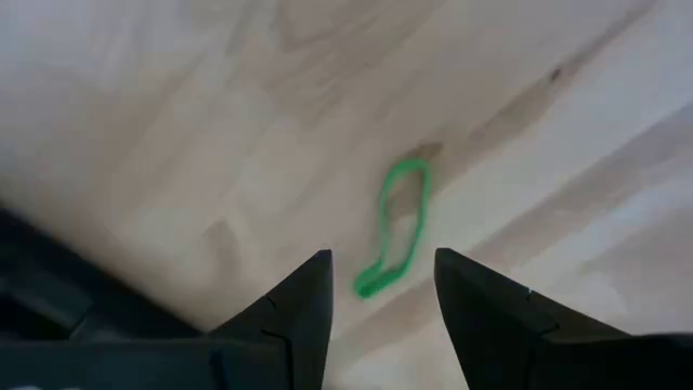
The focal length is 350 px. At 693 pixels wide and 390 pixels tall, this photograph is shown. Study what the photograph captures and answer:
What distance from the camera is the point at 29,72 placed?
5.40 inches

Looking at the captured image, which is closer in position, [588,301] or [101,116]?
[101,116]

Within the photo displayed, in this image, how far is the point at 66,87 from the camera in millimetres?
140

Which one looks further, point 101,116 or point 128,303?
point 128,303

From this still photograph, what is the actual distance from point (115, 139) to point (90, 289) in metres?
0.078

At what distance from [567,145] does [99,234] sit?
0.750ft

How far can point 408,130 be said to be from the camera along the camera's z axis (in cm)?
15.2

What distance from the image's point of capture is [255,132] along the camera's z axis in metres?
0.151

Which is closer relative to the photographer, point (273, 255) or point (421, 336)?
point (273, 255)

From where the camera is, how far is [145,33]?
0.433ft

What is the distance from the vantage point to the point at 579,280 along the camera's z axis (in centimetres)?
19.6

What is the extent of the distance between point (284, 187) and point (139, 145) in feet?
0.215

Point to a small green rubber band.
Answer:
(395,226)

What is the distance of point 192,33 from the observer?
0.434 ft

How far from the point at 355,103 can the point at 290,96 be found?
27mm

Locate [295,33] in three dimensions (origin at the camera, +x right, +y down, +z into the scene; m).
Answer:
(-0.021, -0.063, 0.133)

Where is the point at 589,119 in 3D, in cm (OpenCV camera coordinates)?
(10.5, -3.4, 15.2)

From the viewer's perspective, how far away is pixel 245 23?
131mm
